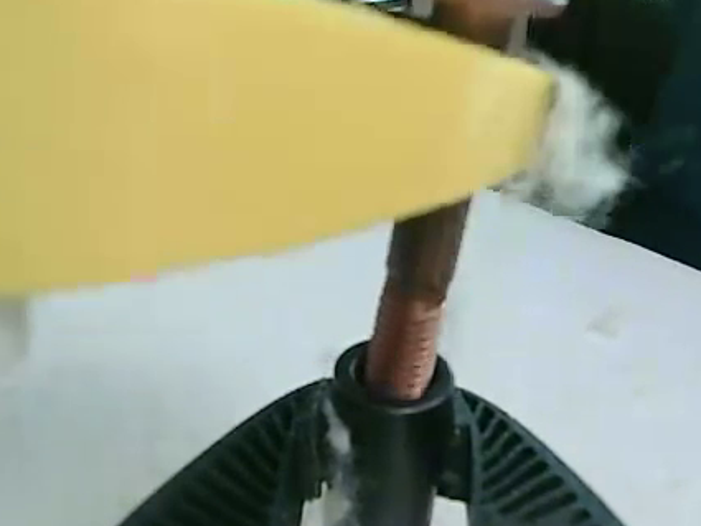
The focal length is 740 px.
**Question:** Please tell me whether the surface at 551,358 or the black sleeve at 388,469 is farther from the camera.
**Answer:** the surface at 551,358

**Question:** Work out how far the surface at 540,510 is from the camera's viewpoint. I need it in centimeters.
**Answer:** 9.5 centimeters

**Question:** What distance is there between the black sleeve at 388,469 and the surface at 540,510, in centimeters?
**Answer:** 2.9 centimeters

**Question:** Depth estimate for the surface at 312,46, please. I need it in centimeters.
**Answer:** 5.7 centimeters

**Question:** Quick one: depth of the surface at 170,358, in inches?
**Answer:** 12.7 inches

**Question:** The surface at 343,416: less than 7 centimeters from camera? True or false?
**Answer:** false

